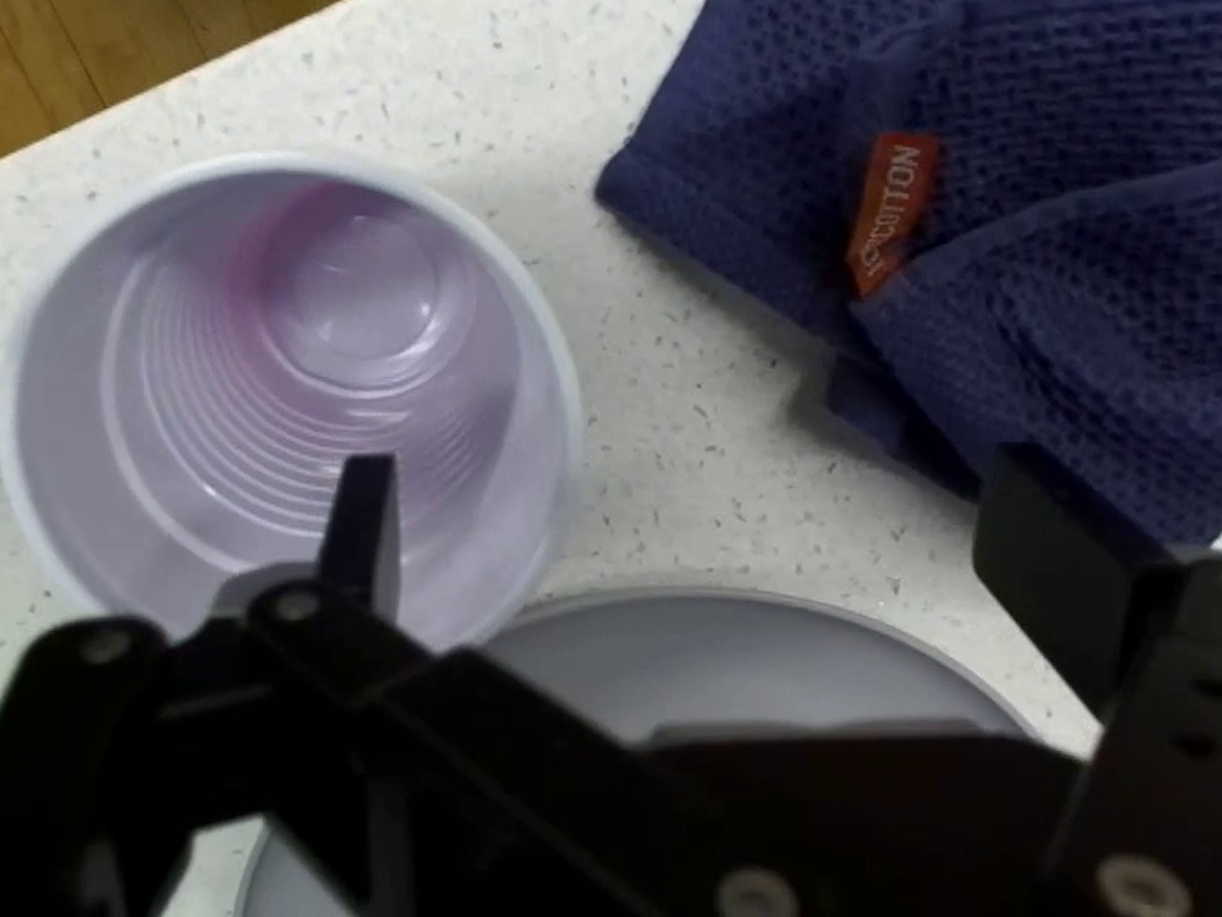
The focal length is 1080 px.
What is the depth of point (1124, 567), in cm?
12.2
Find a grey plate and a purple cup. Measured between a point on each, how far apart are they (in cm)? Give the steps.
Grey plate: pixel (657, 659), depth ≈ 31.0 cm
Purple cup: pixel (288, 321), depth ≈ 28.6 cm
Offset across the image ≈ 13.9 cm
Depth offset = 31.0 - 28.6 = 2.4 cm
Straight-line distance = √(offset across the image² + depth offset²) = √(13.9² + 2.4²) = 14.1 cm
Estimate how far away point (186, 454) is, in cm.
22.1
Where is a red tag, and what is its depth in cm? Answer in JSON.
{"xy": [900, 169], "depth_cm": 22.0}
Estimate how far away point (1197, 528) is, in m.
0.261
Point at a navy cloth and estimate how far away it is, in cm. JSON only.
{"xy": [1078, 9], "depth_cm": 21.1}
